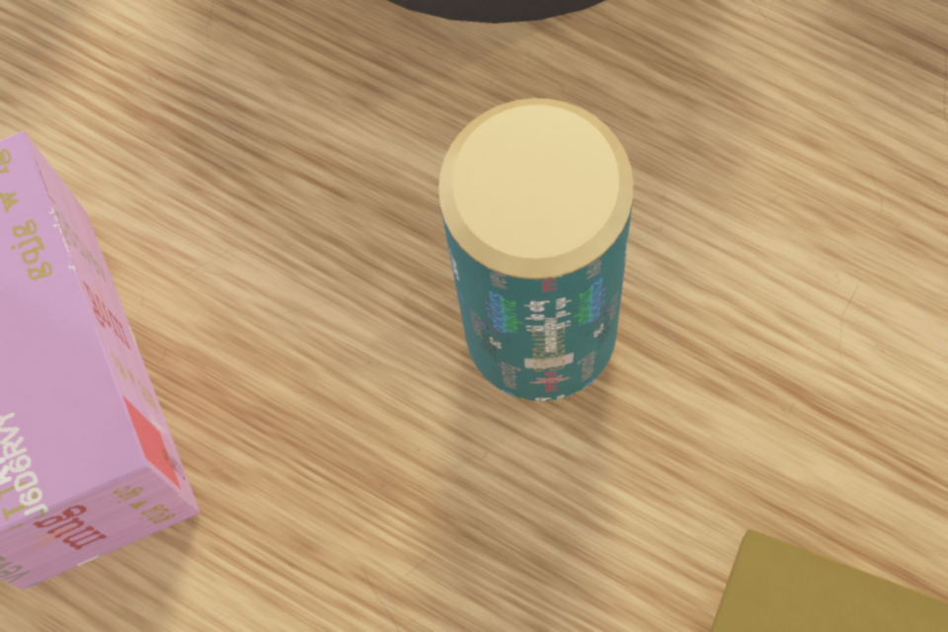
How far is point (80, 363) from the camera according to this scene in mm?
471

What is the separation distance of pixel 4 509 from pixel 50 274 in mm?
75

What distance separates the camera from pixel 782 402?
52.8 cm

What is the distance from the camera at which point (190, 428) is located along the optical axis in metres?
0.537

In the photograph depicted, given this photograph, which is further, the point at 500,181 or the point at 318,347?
the point at 318,347

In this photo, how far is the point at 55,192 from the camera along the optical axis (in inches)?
20.05

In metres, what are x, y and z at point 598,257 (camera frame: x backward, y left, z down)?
(-0.411, -0.034, -0.016)

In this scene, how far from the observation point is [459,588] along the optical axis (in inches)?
20.24

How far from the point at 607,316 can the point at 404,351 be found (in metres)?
0.096

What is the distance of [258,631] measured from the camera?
513 millimetres

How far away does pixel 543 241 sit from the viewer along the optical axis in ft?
1.339

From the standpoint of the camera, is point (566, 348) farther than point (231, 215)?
No

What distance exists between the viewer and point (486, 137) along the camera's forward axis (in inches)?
16.49

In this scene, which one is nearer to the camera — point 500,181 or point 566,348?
point 500,181

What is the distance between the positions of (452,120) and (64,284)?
16.2 cm

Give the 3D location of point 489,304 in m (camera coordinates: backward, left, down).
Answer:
(-0.443, -0.004, -0.003)

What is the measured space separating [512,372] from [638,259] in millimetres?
76
